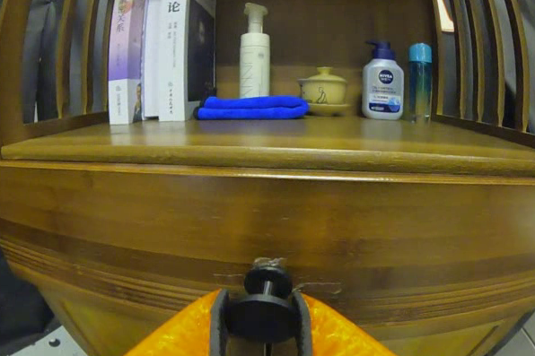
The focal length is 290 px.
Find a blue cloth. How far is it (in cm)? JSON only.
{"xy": [261, 106], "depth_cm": 34.5}
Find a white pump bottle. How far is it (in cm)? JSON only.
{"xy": [253, 41], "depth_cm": 37.3}
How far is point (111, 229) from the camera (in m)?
0.18
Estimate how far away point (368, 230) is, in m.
0.15
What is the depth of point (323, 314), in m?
0.12
